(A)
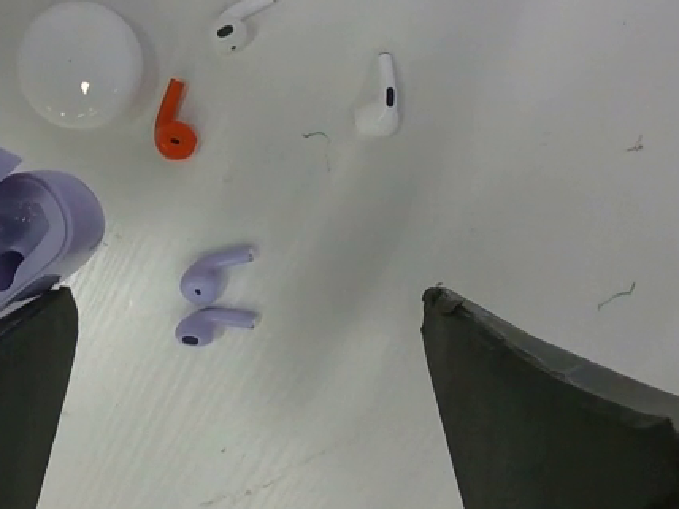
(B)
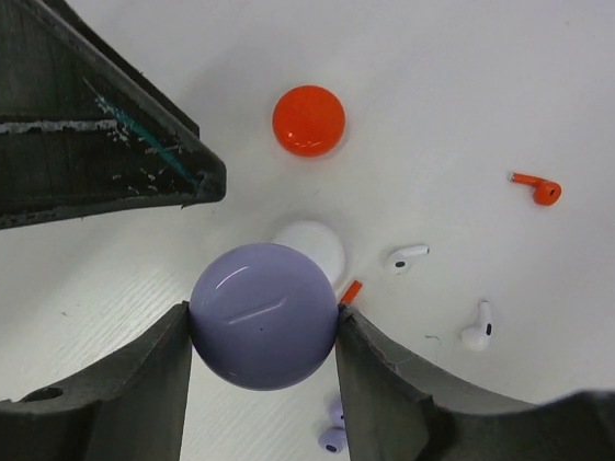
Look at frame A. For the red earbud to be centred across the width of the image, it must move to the right.
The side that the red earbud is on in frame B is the right.
